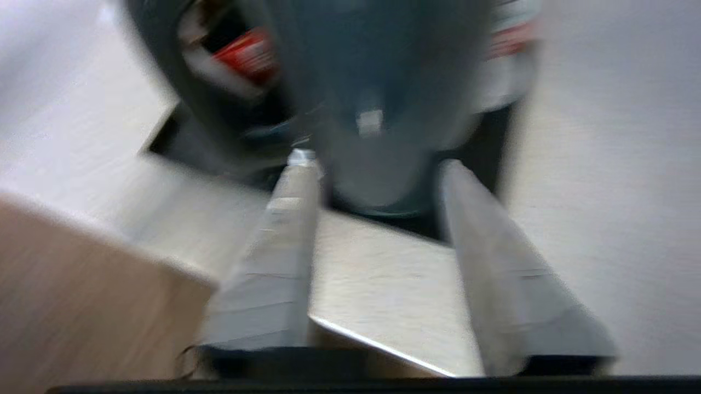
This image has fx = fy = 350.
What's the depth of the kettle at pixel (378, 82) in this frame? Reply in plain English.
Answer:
From where the picture was taken, the kettle at pixel (378, 82) is about 6.3 in away.
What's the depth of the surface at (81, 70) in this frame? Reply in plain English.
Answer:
From where the picture was taken, the surface at (81, 70) is about 18.0 in away.
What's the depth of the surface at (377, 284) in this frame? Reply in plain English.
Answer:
From where the picture was taken, the surface at (377, 284) is about 11.8 in away.
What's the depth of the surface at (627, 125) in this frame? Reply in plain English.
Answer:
From where the picture was taken, the surface at (627, 125) is about 13.0 in away.
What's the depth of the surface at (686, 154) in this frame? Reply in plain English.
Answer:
From where the picture was taken, the surface at (686, 154) is about 12.3 in away.
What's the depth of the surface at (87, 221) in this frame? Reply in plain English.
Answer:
From where the picture was taken, the surface at (87, 221) is about 14.2 in away.
